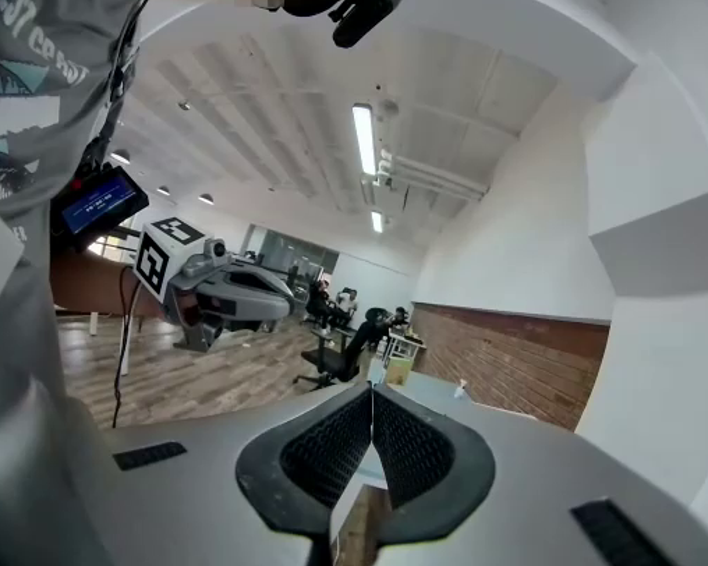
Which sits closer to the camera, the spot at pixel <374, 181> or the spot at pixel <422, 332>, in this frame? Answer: It's the spot at pixel <374, 181>.
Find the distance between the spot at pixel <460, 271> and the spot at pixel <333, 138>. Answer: Just about 2.81m.
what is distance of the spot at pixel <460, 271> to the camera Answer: I'd say 2.22m.
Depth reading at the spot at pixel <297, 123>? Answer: Looks like 2.83m.
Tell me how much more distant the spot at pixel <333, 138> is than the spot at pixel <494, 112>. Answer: It's 1.67m farther away.
